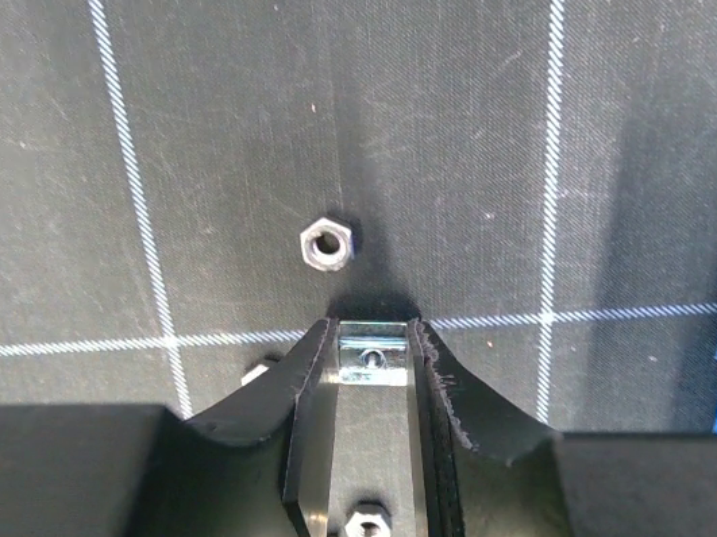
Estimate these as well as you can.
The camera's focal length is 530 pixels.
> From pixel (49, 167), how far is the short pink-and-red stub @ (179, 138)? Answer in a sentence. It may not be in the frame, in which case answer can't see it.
can't see it
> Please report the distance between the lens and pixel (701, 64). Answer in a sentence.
Measured from the camera, pixel (701, 64) is 0.123m away.
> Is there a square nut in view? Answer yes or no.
Yes.
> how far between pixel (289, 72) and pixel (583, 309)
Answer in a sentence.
The 3D distance between pixel (289, 72) and pixel (583, 309) comes to 0.101m.
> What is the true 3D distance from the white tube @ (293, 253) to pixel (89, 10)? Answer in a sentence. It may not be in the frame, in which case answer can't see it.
can't see it
